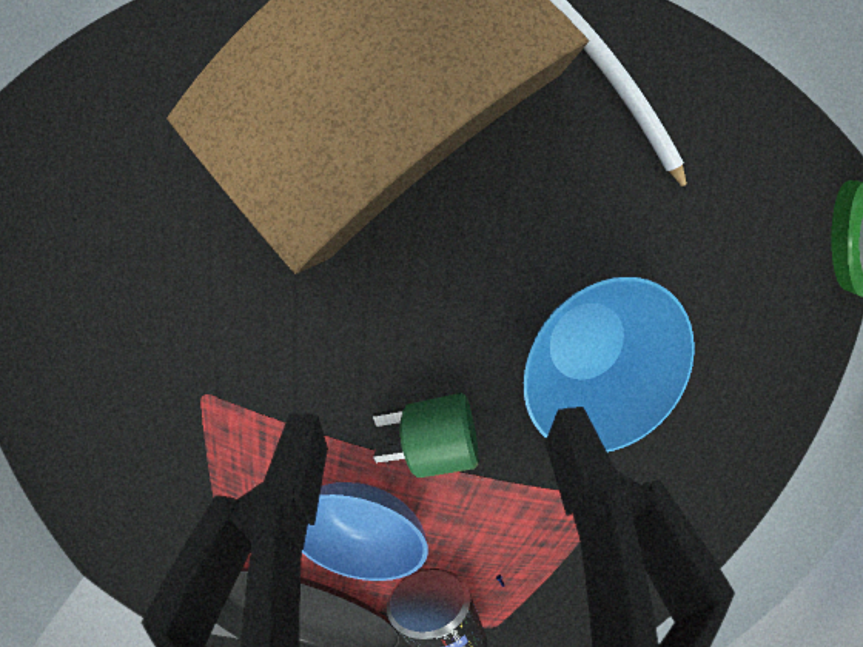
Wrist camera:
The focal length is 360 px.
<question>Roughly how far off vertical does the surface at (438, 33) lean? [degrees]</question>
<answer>90 deg.</answer>
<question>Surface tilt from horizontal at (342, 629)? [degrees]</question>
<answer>0 deg.</answer>
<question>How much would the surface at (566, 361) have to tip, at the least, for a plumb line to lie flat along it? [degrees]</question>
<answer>90 deg.</answer>
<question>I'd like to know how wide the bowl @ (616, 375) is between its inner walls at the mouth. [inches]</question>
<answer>3 in.</answer>
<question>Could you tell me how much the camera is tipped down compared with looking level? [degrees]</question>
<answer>72 deg.</answer>
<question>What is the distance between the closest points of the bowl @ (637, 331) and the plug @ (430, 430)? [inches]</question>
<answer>1 in.</answer>
